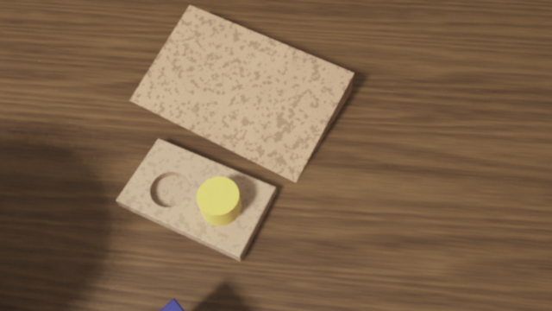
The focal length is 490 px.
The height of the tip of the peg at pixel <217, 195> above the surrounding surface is 0.017 m.
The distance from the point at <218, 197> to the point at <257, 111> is 0.079 m.
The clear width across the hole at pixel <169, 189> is 0.026 m.
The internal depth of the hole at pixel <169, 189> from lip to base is 0.006 m.
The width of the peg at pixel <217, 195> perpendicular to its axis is 0.026 m.
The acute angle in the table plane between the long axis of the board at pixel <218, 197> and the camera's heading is 62 degrees.
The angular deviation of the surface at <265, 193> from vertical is 90 degrees.
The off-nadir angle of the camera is 30 degrees.
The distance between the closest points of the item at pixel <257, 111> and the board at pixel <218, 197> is 0.013 m.
